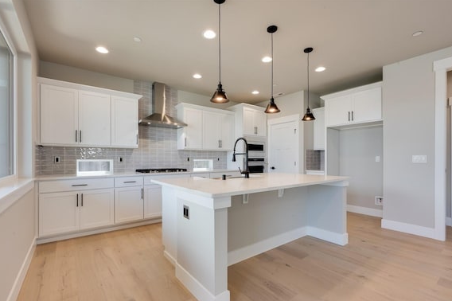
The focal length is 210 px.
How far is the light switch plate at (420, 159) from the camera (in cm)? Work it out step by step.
Edge pixels: (411, 159), (427, 159)
Real size ≈ 22.6 cm
Size in pixels = 427 − 411 = 16 px
Distance = focal length × real size ÷ size in pixels = 210 × 22.6 ÷ 16 = 296.6 cm
